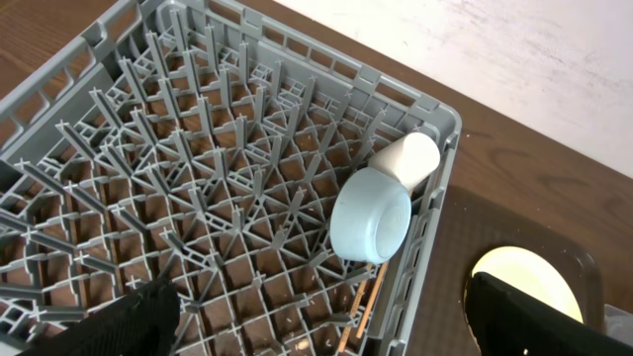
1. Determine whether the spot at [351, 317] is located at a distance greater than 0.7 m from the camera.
no
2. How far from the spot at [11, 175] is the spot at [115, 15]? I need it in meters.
0.235
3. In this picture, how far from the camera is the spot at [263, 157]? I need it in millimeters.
469
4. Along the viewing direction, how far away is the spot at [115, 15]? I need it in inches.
16.3
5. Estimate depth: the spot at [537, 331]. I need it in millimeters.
66
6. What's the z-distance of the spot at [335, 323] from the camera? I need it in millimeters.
396
